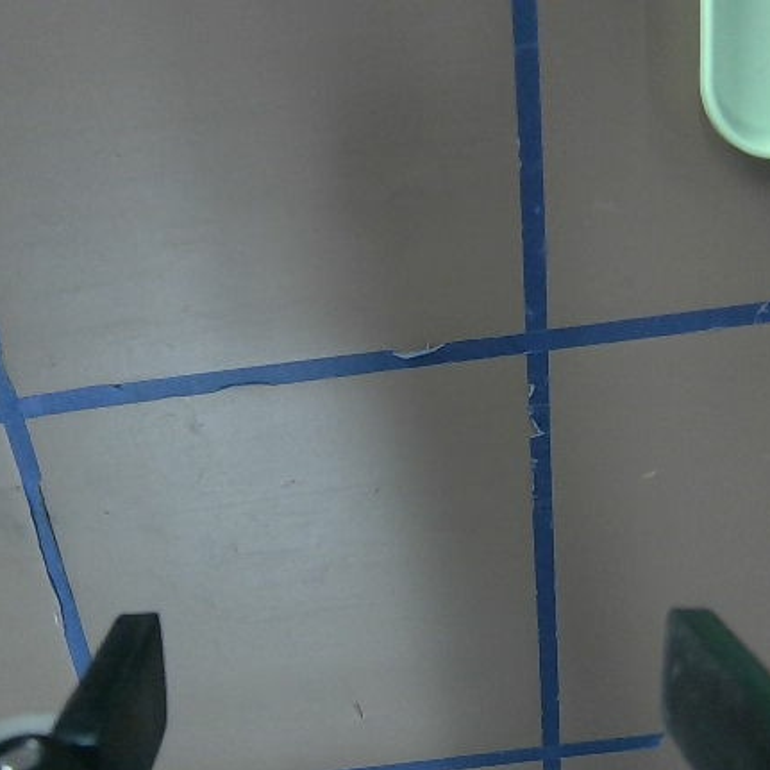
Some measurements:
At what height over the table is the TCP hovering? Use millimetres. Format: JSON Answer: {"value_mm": 225}
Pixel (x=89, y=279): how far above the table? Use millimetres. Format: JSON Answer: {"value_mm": 0}
